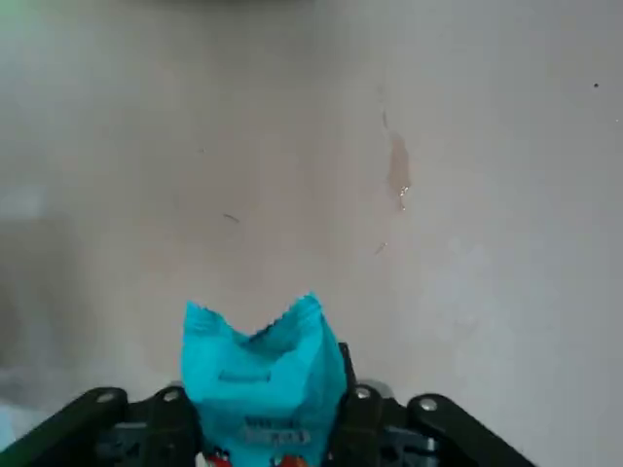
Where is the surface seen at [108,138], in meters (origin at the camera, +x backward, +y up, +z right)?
(-0.464, 0.124, -0.253)

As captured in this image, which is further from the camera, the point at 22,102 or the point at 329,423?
the point at 22,102

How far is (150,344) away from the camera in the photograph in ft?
1.82

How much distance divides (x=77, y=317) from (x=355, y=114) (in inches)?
19.76

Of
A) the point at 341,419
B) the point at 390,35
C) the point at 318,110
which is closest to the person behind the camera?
the point at 341,419

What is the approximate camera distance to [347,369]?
0.420 feet

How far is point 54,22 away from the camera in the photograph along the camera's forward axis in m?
0.43

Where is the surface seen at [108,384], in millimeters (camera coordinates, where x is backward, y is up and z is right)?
(-597, -233, -326)

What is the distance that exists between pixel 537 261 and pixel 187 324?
1.317 feet

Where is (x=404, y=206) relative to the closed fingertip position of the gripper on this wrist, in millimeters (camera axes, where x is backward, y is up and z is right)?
(-261, 86, 109)

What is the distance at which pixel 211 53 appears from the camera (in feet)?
1.34

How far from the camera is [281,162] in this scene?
0.43 meters

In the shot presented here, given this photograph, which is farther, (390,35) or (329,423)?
(390,35)

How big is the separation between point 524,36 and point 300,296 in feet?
1.18

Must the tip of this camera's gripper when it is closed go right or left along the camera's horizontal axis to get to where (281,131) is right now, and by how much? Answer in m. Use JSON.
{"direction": "left", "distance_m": 0.026}

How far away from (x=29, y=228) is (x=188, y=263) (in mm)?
245

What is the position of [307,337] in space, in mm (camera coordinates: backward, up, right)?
(-112, -29, -2)

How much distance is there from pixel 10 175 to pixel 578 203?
27.43 inches

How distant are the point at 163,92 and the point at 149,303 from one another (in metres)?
0.28

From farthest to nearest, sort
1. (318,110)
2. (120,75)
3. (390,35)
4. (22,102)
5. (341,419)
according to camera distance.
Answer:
(22,102) → (120,75) → (318,110) → (390,35) → (341,419)

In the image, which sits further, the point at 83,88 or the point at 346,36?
the point at 83,88

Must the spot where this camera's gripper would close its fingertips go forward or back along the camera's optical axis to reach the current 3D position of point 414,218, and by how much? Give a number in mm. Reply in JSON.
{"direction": "forward", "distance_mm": 262}

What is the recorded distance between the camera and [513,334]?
1.431 ft

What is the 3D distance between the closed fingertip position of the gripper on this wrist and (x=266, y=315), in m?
0.35

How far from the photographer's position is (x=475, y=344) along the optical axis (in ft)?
1.48

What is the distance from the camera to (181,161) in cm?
45.4

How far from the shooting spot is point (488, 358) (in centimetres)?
45.2
